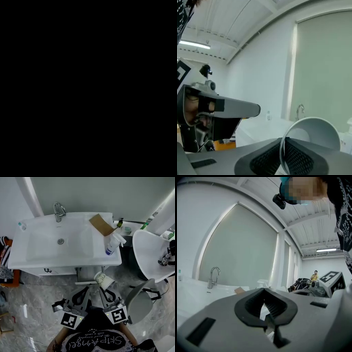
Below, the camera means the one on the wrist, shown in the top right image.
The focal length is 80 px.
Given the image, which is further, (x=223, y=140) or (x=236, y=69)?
(x=236, y=69)

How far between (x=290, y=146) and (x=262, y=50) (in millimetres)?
1755

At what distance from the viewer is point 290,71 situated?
1041mm

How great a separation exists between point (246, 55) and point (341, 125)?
2600 mm

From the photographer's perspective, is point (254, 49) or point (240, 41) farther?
point (240, 41)

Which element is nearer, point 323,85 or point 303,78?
point 323,85

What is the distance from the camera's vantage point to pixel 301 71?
0.961m

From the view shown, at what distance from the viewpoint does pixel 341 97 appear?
1.654 feet

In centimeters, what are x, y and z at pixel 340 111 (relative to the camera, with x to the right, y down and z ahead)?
(74.7, 22.6, 48.5)

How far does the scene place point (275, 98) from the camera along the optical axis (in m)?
1.019

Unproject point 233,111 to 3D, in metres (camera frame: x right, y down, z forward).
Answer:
(-0.050, 0.036, 0.118)

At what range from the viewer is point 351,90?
1.423 feet

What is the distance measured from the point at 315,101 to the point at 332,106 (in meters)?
0.211

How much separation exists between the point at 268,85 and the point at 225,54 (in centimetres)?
346.0

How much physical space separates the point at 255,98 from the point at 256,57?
0.918 m

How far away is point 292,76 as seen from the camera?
41.11 inches

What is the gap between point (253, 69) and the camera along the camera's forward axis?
171.3 cm

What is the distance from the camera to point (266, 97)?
117.5 centimetres

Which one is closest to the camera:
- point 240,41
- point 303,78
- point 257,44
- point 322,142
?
point 322,142

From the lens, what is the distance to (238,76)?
94.84 inches

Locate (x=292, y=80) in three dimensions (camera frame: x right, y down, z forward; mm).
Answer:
(389, -106, 1037)

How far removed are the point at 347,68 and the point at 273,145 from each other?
0.991m

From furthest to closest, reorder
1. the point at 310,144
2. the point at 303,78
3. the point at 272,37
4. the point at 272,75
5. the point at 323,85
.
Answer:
the point at 272,37 → the point at 272,75 → the point at 303,78 → the point at 323,85 → the point at 310,144
